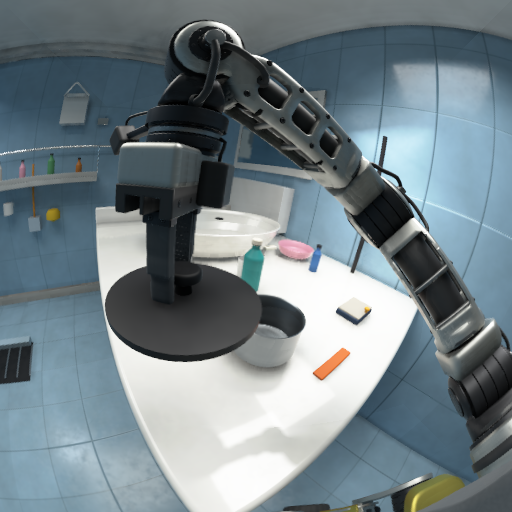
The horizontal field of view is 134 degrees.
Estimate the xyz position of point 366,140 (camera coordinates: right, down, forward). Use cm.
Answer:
(57.9, -60.5, 93.5)

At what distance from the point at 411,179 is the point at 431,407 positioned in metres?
1.23

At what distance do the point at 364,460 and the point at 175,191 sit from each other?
5.075 feet

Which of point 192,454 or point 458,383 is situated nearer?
point 458,383

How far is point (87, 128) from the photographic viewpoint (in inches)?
49.86

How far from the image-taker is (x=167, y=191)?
0.12 meters

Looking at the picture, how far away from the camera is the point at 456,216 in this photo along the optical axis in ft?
2.17

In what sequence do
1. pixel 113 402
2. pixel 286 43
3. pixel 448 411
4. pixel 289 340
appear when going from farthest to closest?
pixel 286 43 > pixel 113 402 > pixel 448 411 > pixel 289 340

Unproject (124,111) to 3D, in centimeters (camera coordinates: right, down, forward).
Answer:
(-118.4, -130.1, 141.7)

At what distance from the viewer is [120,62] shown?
113.8cm

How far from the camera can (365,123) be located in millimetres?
913

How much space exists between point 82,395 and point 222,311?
4.806ft

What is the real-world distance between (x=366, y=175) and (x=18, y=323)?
247.0 centimetres

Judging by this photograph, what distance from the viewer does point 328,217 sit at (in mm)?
1194

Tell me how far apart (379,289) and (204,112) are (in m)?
1.03

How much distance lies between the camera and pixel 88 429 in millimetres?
669

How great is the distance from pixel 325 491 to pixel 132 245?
1592 mm

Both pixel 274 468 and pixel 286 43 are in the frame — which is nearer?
pixel 274 468

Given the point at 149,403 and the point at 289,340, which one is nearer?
the point at 149,403

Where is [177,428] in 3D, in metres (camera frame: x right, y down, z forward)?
(-0.128, 0.282, 0.264)

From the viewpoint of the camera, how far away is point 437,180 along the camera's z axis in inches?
27.71

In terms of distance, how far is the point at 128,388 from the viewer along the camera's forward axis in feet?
1.01

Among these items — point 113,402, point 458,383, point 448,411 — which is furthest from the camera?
point 113,402
